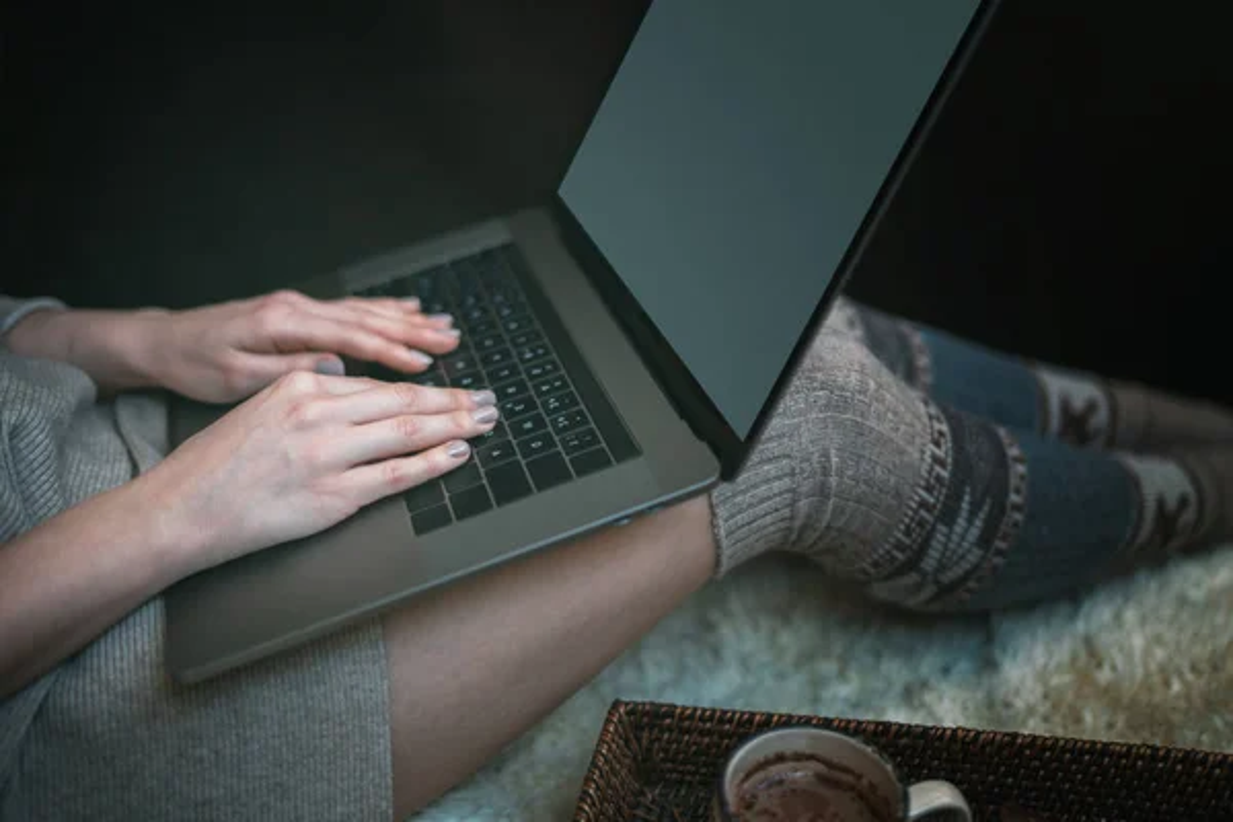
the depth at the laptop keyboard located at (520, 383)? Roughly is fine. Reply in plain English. The camera sees the laptop keyboard located at (520, 383) at a depth of 1.22 m.
